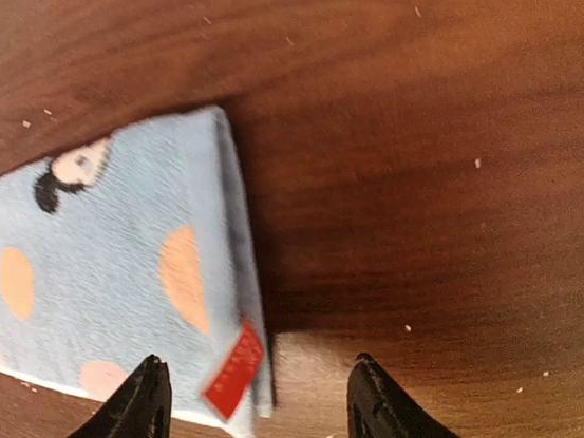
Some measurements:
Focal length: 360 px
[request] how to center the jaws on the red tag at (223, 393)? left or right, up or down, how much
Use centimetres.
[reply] left 1.0 / down 1.0
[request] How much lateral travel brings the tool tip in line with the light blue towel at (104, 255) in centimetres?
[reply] left 6.6
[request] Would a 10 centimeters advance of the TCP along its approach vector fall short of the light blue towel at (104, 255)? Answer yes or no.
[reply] no
